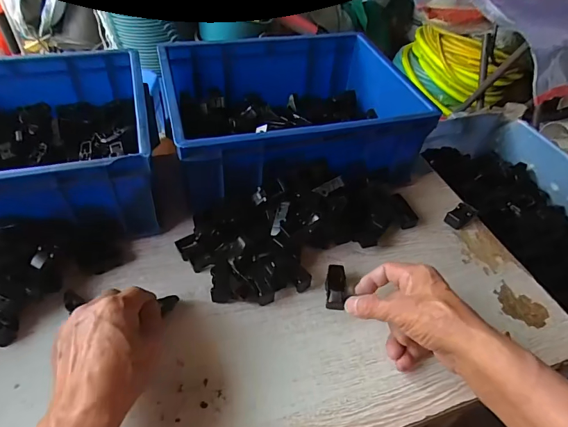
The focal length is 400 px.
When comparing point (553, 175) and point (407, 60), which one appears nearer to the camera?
point (553, 175)

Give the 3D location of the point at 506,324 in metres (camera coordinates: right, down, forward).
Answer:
(0.249, 0.124, 0.445)

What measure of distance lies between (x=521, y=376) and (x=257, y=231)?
299 mm

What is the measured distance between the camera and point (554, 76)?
3.556 feet

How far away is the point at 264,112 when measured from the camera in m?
0.605

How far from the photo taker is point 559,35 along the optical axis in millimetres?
1090

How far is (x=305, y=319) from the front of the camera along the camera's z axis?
1.435ft

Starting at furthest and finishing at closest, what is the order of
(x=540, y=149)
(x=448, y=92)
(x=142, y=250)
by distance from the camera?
(x=448, y=92), (x=540, y=149), (x=142, y=250)

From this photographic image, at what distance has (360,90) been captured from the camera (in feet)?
2.301

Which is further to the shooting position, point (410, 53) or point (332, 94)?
point (410, 53)

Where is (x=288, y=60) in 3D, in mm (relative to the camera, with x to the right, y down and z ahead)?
(8, -259, 673)

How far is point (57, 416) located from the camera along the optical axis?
28.9 centimetres

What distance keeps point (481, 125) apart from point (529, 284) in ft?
1.634

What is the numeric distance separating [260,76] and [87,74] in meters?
0.265

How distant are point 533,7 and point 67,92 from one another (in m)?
1.324

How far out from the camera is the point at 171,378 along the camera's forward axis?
38.2 cm

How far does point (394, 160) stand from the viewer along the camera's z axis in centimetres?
54.2

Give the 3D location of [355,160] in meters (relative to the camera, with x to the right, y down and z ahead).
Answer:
(0.093, -0.069, 0.520)

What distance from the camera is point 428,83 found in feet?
6.118

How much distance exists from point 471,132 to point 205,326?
733 millimetres

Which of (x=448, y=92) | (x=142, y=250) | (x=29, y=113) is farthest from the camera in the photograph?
(x=448, y=92)

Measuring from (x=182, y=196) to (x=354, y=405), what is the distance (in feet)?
1.036

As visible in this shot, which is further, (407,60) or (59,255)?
(407,60)
